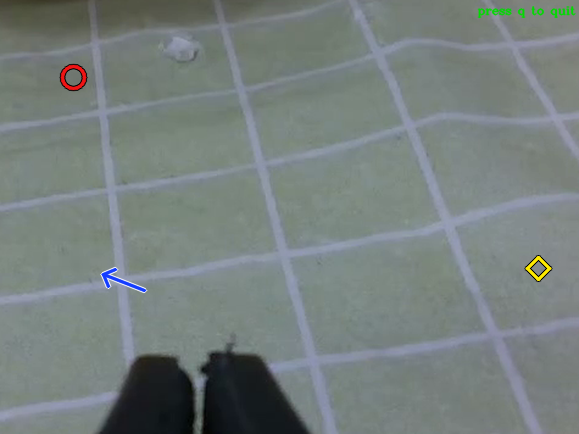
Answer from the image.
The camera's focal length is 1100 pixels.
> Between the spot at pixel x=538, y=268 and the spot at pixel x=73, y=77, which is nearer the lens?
The spot at pixel x=538, y=268
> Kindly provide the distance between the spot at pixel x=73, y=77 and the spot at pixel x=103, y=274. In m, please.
Around 0.097 m
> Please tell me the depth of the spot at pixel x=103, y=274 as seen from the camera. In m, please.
Around 0.317 m
